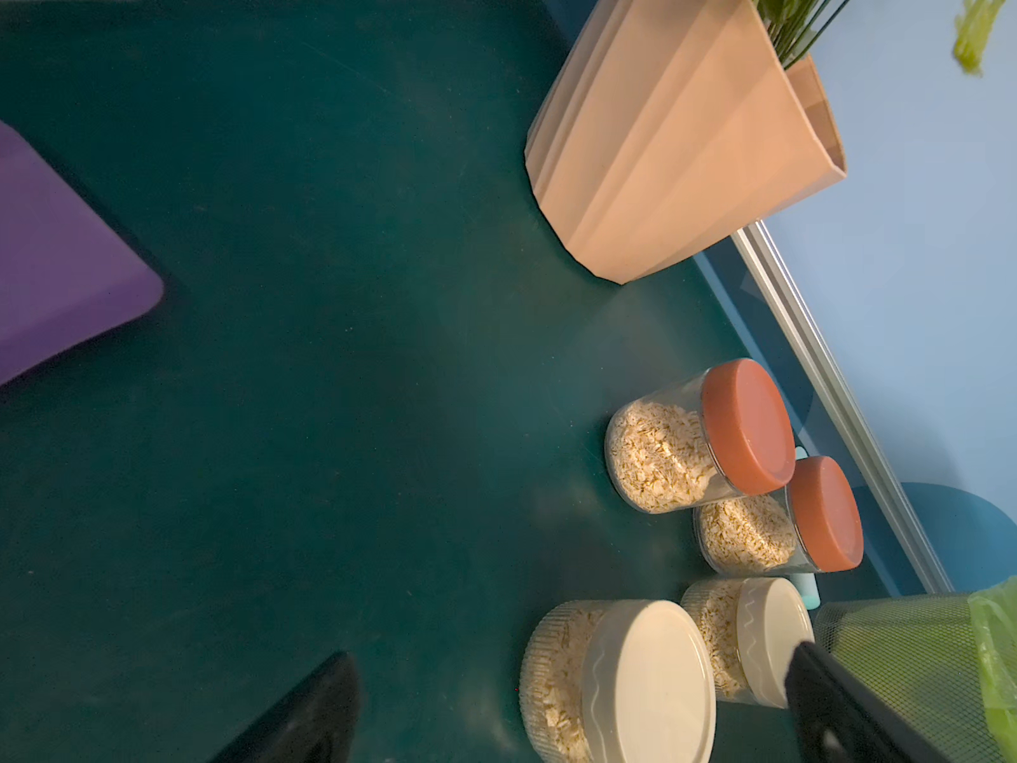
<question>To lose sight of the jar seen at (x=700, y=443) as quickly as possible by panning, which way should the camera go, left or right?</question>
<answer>left</answer>
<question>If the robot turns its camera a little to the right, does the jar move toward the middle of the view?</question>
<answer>yes</answer>
